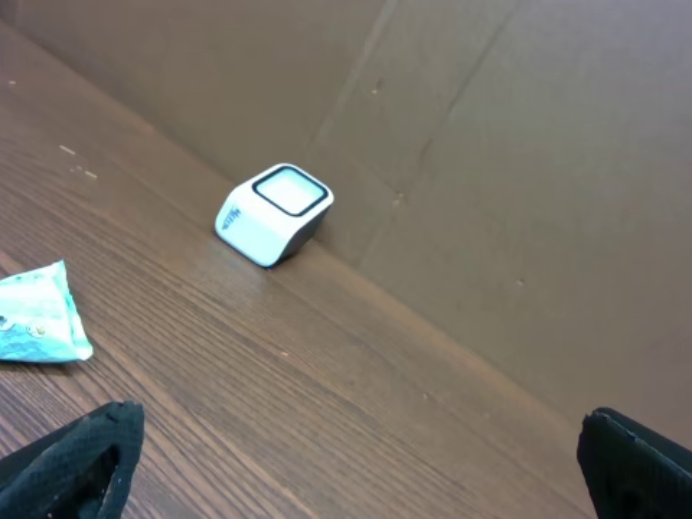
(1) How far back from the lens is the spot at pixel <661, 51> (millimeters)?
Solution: 499 millimeters.
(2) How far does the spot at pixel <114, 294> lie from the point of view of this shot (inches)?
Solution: About 15.3 inches from the camera.
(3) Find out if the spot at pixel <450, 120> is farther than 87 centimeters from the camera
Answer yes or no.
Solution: no
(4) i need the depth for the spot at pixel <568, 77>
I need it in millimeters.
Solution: About 539 millimeters.
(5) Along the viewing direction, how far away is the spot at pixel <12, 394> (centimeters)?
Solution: Roughly 27.6 centimeters.
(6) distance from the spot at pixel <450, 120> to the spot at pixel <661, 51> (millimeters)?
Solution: About 240 millimeters apart.
